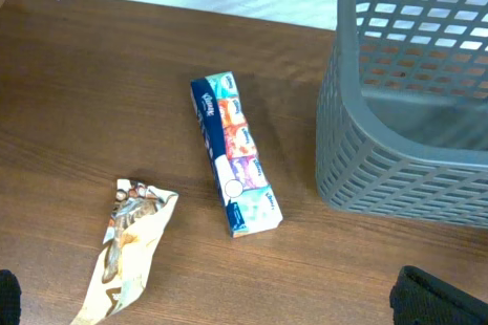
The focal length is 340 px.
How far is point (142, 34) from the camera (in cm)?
68.7
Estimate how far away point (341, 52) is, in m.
0.31
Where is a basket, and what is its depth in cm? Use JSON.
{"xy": [437, 103], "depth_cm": 59.0}
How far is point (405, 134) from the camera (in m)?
0.57
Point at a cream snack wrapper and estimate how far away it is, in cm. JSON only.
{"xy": [145, 202], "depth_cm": 47.6}
